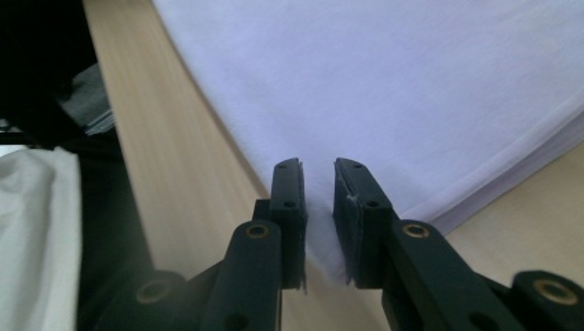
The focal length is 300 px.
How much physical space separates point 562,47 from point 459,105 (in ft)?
0.21

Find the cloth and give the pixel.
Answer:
[384, 83]

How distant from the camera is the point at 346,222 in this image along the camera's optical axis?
0.09 m

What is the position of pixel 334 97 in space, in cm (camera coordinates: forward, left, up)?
(18.5, -2.6, 4.2)

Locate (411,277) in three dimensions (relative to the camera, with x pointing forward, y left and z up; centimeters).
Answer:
(5.9, -2.4, -2.2)

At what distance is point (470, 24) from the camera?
187 millimetres

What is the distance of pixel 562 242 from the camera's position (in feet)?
0.39

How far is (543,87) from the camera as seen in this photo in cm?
14.9

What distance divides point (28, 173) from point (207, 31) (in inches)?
8.23

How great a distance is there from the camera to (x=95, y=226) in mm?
250

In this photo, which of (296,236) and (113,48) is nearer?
(296,236)

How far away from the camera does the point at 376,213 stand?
0.251 ft

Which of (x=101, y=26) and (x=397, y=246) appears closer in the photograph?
(x=397, y=246)

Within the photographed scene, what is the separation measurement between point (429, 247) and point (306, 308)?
0.273 ft

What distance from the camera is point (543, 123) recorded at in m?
0.13

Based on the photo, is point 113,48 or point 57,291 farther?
point 113,48

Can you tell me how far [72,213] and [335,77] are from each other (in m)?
0.24

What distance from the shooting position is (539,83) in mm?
152
